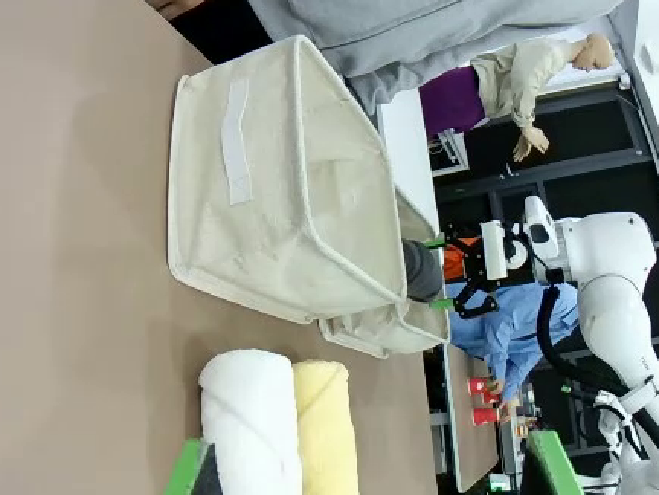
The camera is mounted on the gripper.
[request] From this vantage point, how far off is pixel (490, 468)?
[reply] 249.8 cm.
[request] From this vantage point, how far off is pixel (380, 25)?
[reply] 70.4 cm.
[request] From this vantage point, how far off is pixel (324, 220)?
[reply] 71.6 cm.
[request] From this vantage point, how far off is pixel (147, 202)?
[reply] 46.0 cm.
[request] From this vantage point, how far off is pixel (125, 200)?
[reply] 43.4 cm.
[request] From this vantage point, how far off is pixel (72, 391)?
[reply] 33.8 cm.
